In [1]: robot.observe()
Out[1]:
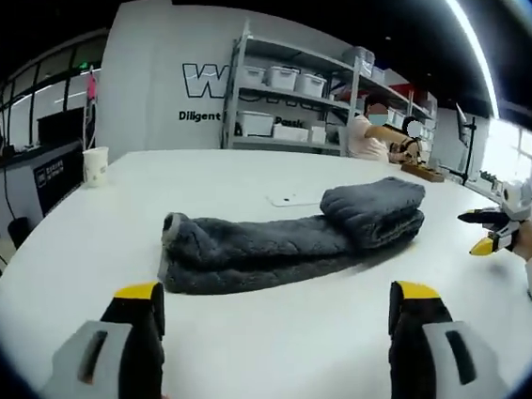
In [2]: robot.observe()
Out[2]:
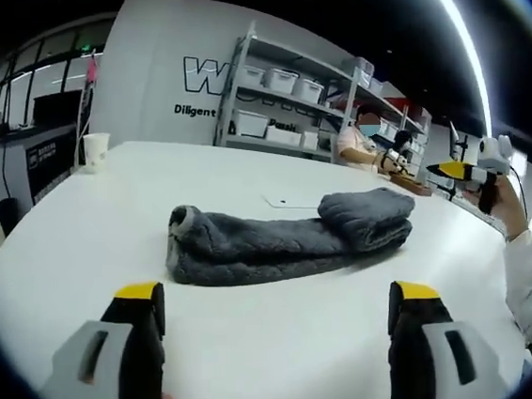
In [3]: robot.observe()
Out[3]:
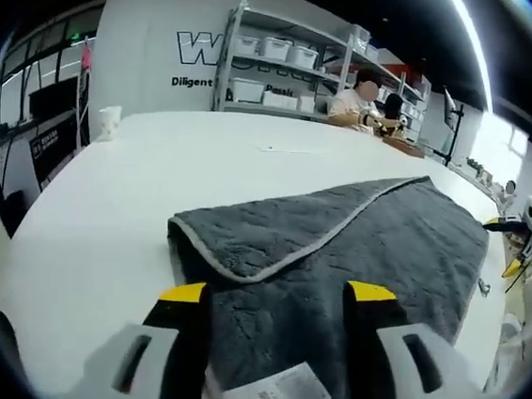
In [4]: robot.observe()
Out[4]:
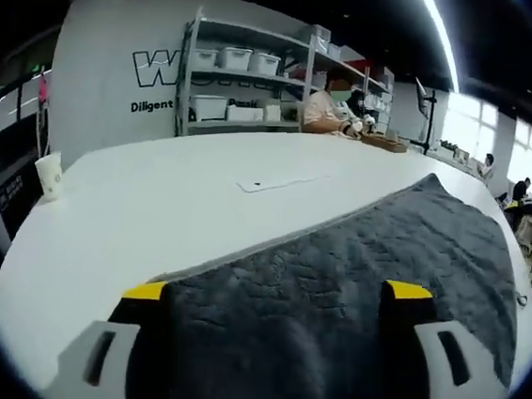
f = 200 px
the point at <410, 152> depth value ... 3.9 ft
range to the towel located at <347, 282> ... 0.5 ft
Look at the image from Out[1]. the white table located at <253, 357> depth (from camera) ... 0.4 ft
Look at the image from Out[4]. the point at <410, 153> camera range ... 3.8 ft
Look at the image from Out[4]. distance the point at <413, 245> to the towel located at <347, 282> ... 0.4 ft
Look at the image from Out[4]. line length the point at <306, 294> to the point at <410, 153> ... 5.0 ft
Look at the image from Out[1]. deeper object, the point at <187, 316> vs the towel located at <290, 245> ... The towel located at <290, 245>
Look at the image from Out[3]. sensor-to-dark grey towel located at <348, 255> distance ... 0.6 ft
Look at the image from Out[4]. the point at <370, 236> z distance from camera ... 0.7 ft
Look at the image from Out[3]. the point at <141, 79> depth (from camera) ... 5.7 ft
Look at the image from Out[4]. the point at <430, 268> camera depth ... 0.5 ft
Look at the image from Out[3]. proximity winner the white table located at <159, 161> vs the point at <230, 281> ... The point at <230, 281>
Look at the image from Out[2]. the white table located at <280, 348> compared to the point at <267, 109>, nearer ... The white table located at <280, 348>
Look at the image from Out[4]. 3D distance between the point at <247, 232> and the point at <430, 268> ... 0.7 ft
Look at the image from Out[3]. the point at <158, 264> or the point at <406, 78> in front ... The point at <158, 264>
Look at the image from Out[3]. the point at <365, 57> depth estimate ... 6.8 ft
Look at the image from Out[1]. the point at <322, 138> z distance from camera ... 8.3 ft
